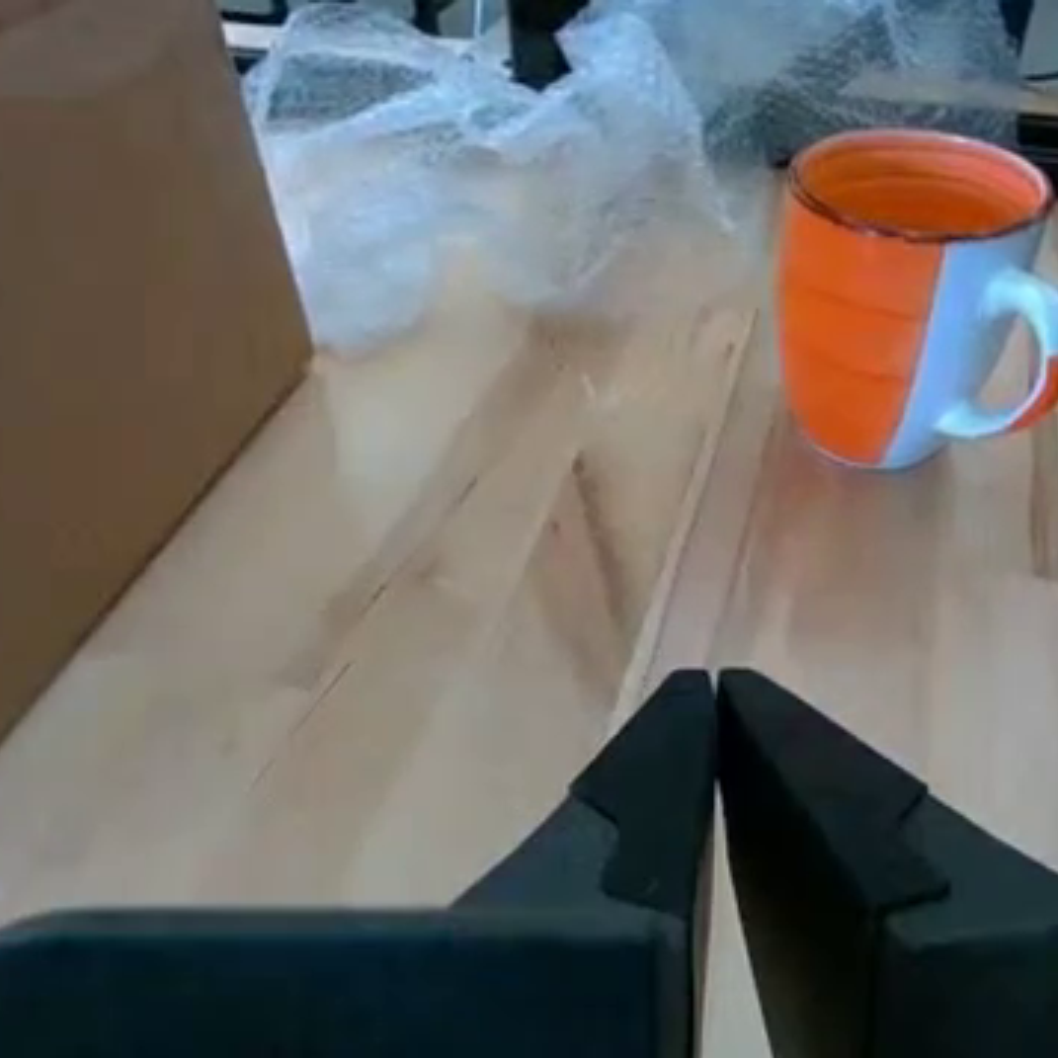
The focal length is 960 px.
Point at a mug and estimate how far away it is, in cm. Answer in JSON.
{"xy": [902, 297], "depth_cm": 32.6}
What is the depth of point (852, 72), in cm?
53.4
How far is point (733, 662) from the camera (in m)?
0.331
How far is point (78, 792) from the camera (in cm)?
28.4
